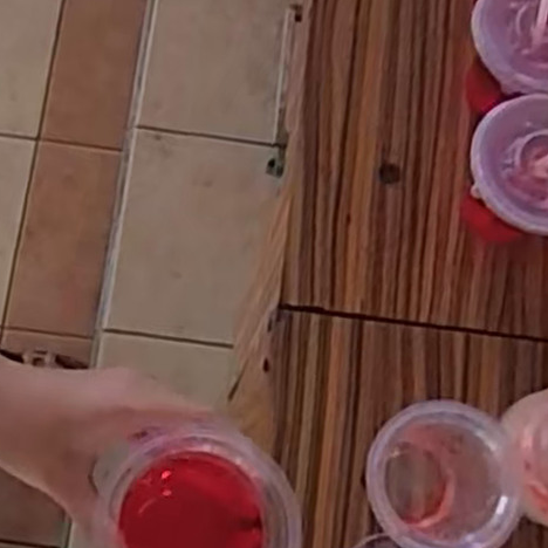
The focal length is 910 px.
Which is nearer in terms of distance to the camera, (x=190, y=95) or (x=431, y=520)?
(x=431, y=520)

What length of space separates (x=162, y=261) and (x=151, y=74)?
30.3 cm

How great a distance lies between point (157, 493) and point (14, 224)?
0.993 metres

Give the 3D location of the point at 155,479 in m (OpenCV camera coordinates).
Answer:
(-0.061, 0.104, 0.460)

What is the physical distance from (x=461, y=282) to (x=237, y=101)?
0.780 m

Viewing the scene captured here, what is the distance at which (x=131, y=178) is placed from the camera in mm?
1314

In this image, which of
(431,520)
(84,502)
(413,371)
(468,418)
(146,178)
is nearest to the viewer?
(84,502)

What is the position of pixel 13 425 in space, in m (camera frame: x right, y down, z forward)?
(-0.116, 0.068, 0.401)

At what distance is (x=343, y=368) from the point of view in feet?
2.152

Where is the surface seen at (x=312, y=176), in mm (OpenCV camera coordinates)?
(29, -75, 705)

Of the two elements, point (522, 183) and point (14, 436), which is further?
point (522, 183)

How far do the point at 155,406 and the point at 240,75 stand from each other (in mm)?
1048

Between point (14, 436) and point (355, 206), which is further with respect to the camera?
point (355, 206)

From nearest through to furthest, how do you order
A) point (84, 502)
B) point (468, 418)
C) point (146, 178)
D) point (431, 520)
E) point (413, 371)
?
point (84, 502) → point (468, 418) → point (431, 520) → point (413, 371) → point (146, 178)

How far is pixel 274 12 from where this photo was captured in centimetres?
137.8

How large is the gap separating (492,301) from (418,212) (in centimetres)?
8.4

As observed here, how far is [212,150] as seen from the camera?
1.328 metres

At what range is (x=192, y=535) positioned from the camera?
46.1cm

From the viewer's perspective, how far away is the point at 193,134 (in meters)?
1.336

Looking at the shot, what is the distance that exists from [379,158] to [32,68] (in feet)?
3.071

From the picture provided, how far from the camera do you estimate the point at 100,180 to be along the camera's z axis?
4.544ft

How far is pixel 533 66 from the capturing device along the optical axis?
24.21 inches

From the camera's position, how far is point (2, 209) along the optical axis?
1.373 metres
